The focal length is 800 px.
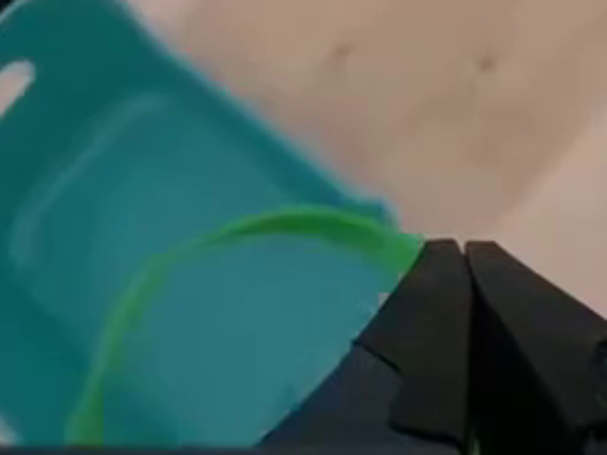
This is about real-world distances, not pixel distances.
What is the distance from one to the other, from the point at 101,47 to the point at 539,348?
8.68 inches

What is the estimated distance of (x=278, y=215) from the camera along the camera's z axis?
0.261 metres

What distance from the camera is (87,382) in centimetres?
25.9

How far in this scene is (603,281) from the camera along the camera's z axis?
9.09 inches

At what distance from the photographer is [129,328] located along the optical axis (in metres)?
0.269

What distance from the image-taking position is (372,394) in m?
0.066

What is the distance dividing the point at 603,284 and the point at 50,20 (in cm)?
18.6

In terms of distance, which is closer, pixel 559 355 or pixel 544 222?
pixel 559 355

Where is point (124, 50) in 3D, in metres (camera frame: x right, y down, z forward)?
(-0.058, -0.058, 0.264)

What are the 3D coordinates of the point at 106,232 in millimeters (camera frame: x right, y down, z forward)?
(-66, 1, 281)

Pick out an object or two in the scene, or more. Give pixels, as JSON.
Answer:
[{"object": "green rubber band", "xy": [195, 274]}]

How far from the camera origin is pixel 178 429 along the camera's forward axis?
0.256 meters

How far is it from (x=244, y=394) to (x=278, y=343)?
19 millimetres

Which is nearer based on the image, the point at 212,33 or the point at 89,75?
the point at 89,75

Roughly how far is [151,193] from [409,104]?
0.093 m

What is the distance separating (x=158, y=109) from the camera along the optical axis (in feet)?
0.939

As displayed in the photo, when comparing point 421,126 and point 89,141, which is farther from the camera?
point 89,141

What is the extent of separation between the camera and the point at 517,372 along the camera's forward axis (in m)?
0.073
